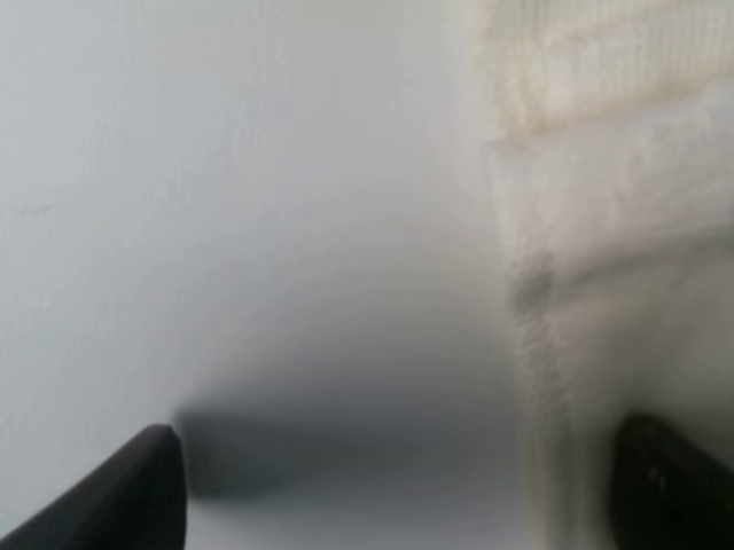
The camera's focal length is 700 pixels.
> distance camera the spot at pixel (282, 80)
The spot at pixel (282, 80) sits about 10.4 cm away.
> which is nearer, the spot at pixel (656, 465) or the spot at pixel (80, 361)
The spot at pixel (656, 465) is closer to the camera.
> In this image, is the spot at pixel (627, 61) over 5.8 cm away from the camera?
yes
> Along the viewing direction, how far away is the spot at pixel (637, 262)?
Around 10.7 cm.
